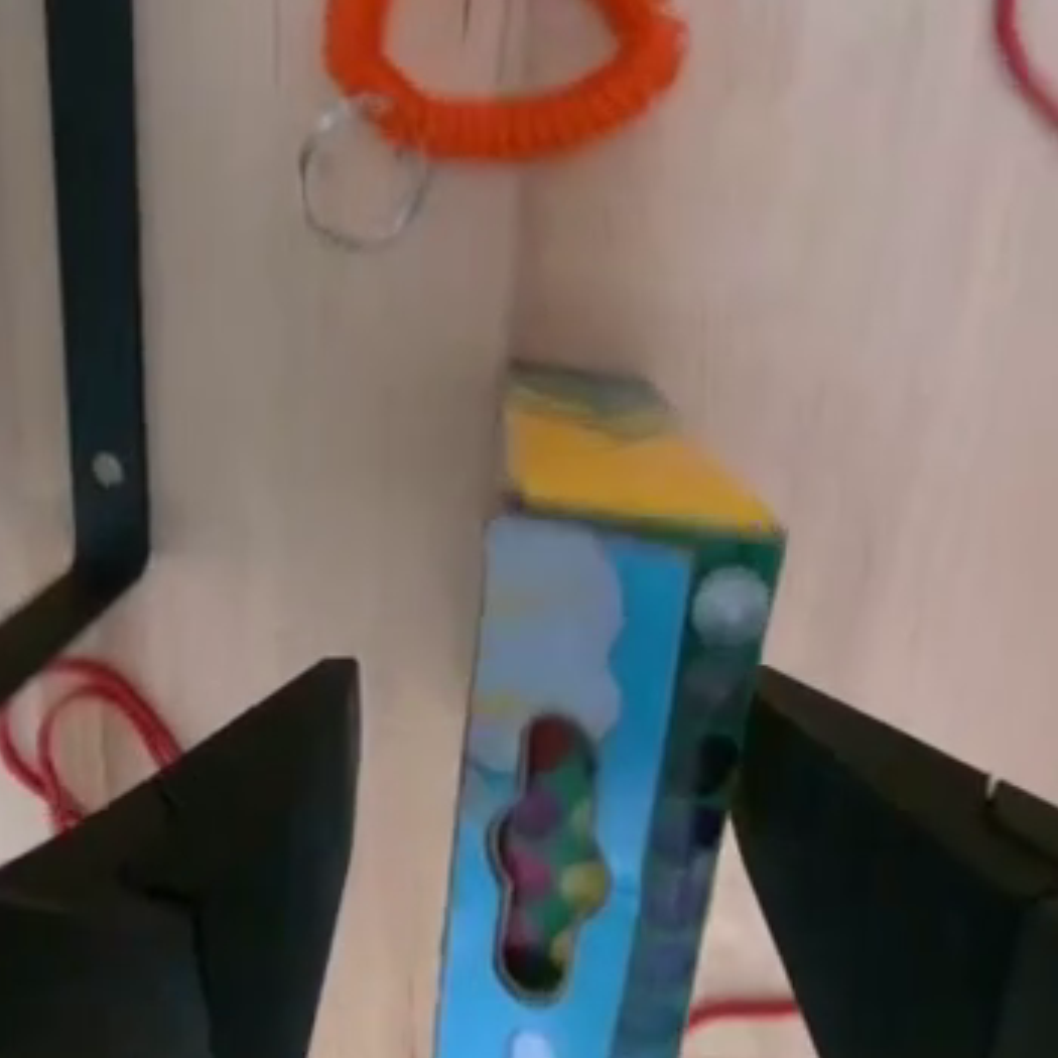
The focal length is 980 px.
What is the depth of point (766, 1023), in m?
0.22
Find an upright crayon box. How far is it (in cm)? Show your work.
Position in the image: (600, 748)
Edge pixels: (470, 719), (740, 749)
Span in pixels = √((740 − 470)² + (749 − 719)²) = 272 px
Real span ≈ 2.5 cm
Distance = focal length × real span ÷ span in pixels = 980 × 2.5 ÷ 272 = 9.0 cm
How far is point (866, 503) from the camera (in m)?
0.18
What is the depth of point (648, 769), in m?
0.09
